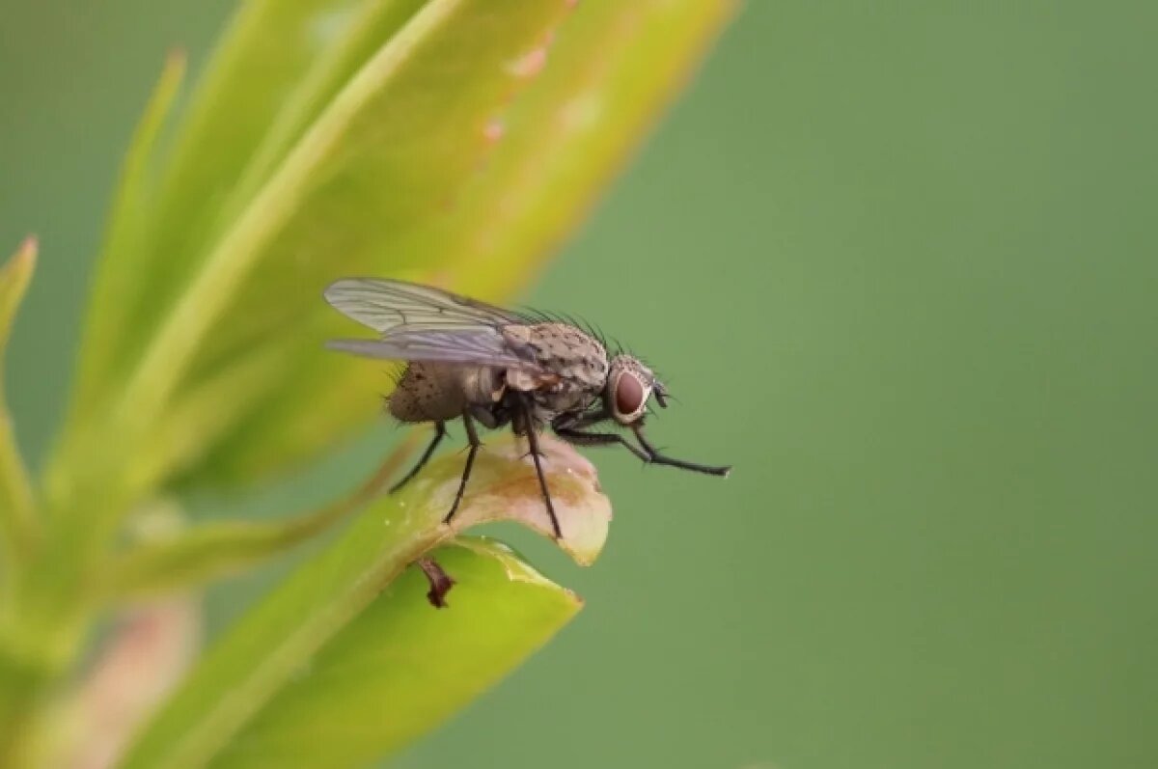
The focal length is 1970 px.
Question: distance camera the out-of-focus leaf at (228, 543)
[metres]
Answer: 0.040 metres

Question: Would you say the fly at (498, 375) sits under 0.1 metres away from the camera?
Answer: yes

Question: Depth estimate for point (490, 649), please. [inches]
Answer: 1.4 inches

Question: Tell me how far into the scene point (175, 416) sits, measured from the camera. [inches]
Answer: 1.6 inches

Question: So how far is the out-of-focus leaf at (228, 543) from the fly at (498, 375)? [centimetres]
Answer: 1.0 centimetres

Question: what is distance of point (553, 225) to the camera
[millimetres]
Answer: 42 millimetres

